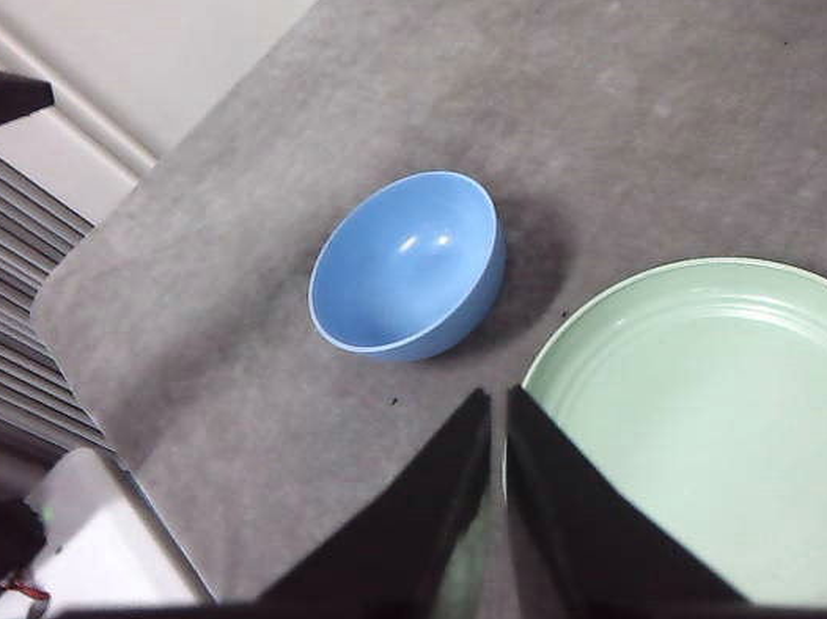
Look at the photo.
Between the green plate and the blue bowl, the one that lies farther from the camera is the blue bowl.
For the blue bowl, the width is 13.0 centimetres.
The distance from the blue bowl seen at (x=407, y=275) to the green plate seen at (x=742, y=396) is 24.2 centimetres.
